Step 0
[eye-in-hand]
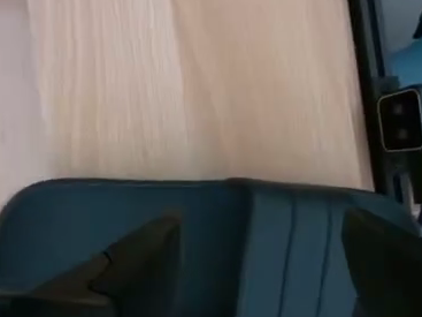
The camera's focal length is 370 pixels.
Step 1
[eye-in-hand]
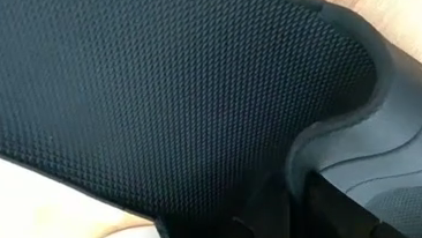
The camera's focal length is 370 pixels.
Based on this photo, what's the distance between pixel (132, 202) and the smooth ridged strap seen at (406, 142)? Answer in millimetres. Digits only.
89

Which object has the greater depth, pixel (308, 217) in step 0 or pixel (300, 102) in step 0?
pixel (300, 102) in step 0

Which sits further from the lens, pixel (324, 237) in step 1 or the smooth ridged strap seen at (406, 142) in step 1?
smooth ridged strap seen at (406, 142) in step 1

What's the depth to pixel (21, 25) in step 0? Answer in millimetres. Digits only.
263

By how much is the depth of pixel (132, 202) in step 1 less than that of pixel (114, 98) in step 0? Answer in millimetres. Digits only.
96

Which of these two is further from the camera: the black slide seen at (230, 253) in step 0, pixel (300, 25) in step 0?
pixel (300, 25) in step 0

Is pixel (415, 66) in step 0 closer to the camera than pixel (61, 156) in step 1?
No

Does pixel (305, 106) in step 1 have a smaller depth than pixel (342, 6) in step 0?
Yes

